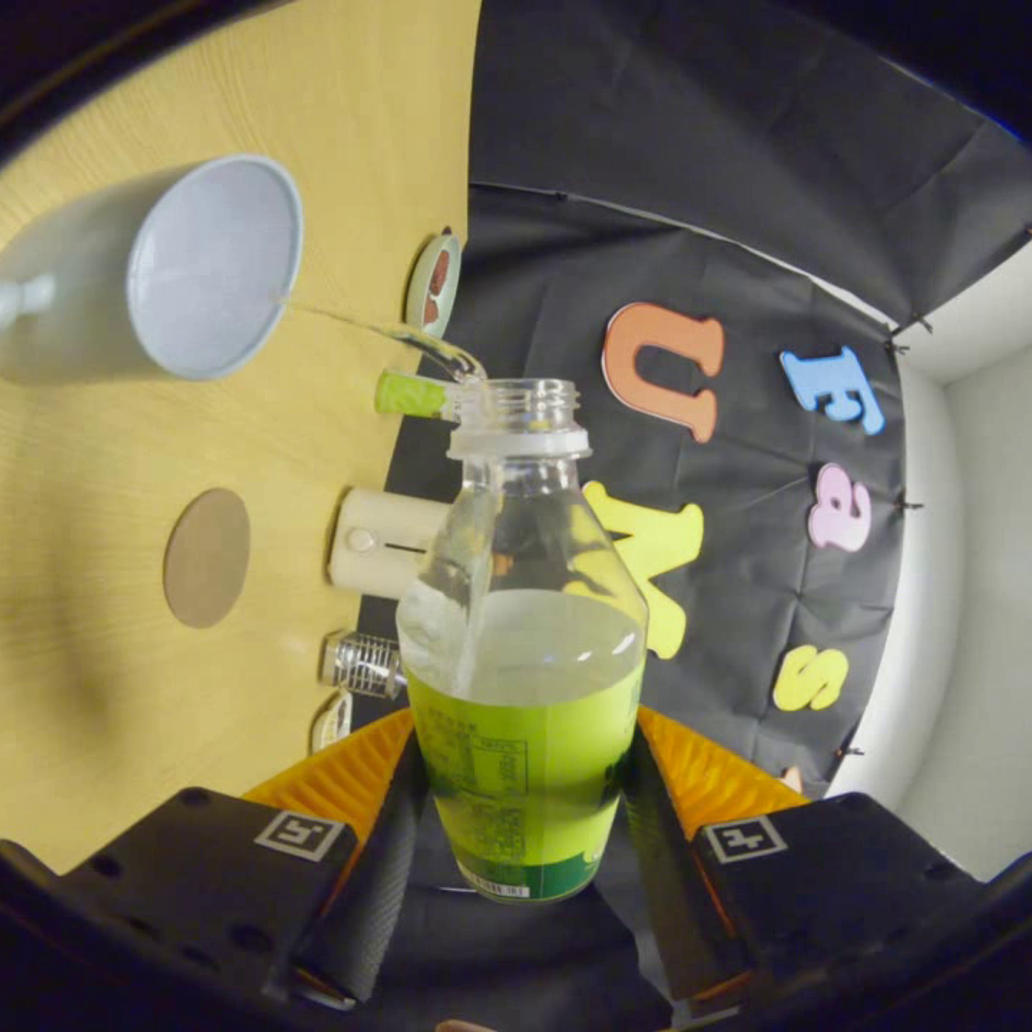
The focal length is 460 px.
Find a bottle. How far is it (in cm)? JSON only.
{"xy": [523, 611], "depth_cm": 9.6}
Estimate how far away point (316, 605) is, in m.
0.58
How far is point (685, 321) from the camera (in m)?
0.89
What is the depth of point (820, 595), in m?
0.97
